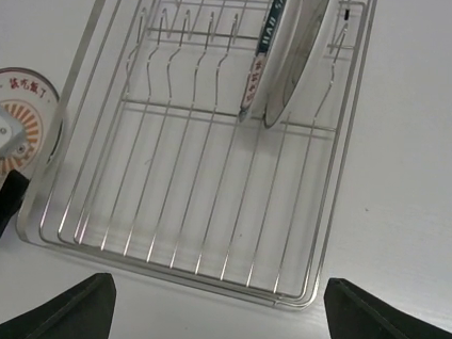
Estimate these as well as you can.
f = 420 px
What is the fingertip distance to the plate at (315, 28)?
0.29 m
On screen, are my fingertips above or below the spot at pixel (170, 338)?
above
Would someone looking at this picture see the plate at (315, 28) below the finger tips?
no
